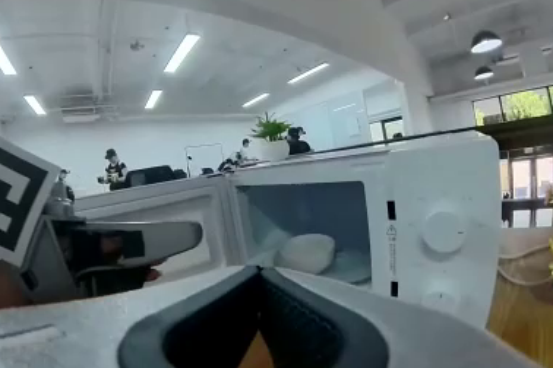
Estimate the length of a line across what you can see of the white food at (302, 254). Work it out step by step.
Physical size ≈ 10.0 cm
Endpoints: (278, 254), (334, 254)
Size in pixels = 334 − 278 = 56 px
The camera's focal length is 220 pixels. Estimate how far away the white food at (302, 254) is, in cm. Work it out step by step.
Distance = focal length × physical size / size in pixels = 220 × 10.0 / 56 = 39.3 cm
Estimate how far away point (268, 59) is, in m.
4.367
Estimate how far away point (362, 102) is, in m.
4.518
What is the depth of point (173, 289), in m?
0.078
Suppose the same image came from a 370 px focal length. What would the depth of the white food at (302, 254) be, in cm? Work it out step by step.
Distance = focal length × physical size / size in pixels = 370 × 10.0 / 56 = 66.1 cm
